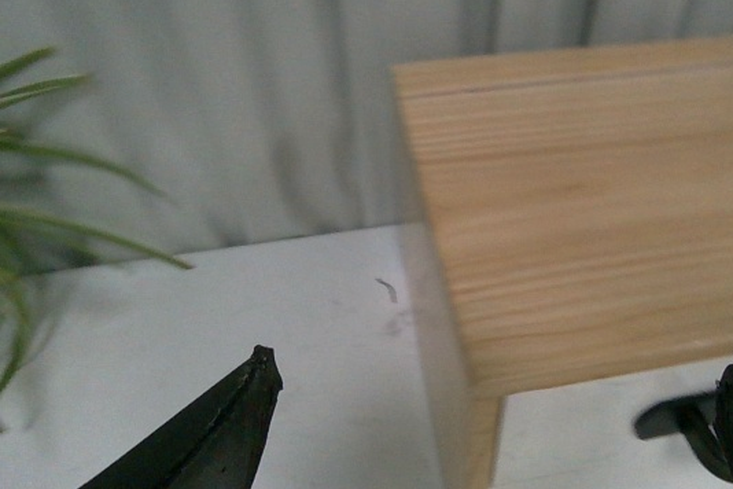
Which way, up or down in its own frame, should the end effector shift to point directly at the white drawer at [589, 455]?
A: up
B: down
B

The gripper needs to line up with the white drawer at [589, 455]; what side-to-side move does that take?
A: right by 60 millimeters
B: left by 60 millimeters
A

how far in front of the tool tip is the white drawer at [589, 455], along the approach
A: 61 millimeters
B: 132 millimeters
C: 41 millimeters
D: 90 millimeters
D

